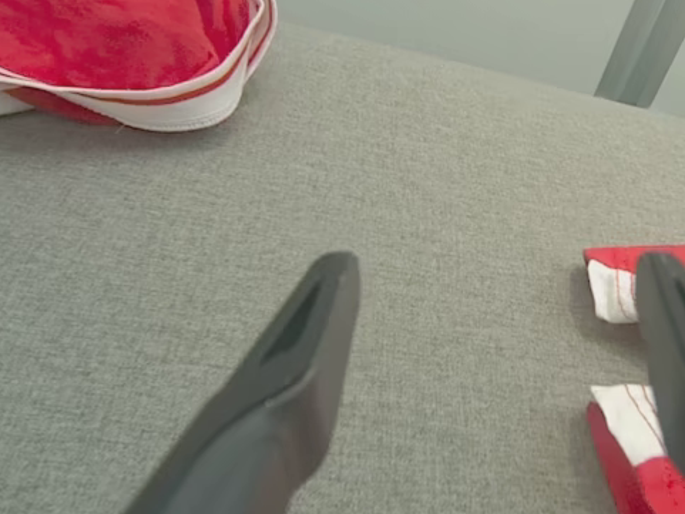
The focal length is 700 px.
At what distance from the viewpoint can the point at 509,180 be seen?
0.331 meters

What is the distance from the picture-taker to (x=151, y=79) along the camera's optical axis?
0.923ft

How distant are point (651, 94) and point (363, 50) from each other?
47.8 centimetres

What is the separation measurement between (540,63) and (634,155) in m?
0.393

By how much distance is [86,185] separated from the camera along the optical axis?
0.920ft

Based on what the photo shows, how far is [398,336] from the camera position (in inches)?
9.67

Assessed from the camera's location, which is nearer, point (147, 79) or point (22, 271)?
point (22, 271)

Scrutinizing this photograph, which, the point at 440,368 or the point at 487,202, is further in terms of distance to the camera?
the point at 487,202

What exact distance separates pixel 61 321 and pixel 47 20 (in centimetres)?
12.0

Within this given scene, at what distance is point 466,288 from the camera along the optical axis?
0.878 feet

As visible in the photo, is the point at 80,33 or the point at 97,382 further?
the point at 80,33

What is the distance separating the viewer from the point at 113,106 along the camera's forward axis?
27.9 cm

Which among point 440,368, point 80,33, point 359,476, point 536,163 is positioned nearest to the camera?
point 359,476

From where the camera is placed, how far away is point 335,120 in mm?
346

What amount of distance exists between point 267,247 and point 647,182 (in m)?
0.214

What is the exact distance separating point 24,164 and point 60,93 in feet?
0.102

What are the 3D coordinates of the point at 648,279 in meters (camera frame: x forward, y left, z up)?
(0.094, -0.043, -0.003)

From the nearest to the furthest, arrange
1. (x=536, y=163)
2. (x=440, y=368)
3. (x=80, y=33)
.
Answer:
(x=440, y=368), (x=80, y=33), (x=536, y=163)

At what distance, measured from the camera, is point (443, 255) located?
0.917ft

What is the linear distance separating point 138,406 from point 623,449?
0.141 meters

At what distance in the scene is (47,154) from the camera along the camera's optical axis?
0.291 m

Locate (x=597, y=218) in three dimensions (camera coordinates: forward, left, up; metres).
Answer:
(0.319, -0.122, 0.018)

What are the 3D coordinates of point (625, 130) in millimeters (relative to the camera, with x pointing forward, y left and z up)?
(411, -176, 79)
